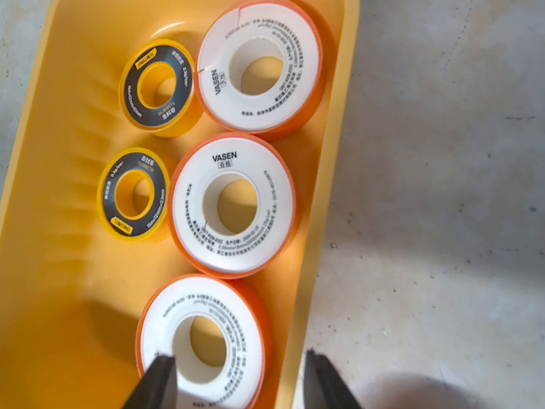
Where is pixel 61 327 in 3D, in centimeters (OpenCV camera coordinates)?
(-12.6, 6.8, 18.9)

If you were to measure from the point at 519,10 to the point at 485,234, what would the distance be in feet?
0.348

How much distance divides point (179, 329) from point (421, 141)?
0.516ft

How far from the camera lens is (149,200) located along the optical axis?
0.658ft

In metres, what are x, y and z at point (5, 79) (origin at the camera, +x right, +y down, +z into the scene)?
(-0.226, -0.099, 0.251)

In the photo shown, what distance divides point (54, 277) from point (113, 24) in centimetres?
14.7

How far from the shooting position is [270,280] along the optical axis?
0.192 m

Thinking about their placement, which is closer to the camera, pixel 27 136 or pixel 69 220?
pixel 27 136

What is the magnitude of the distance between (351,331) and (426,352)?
3.5 cm

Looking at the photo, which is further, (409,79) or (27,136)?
(409,79)

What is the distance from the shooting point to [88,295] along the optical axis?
20.9 centimetres

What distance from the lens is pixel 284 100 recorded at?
17.5cm

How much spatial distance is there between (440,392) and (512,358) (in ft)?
0.114

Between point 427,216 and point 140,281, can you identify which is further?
point 140,281

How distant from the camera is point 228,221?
0.656 feet

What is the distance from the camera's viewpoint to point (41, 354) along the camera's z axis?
6.84 inches

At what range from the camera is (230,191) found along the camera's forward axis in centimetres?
20.0

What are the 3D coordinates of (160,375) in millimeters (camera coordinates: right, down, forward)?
(-28, 40, 83)

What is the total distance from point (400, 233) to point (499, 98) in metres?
0.078

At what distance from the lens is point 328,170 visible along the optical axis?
13.2 centimetres

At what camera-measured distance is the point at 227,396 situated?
169 millimetres
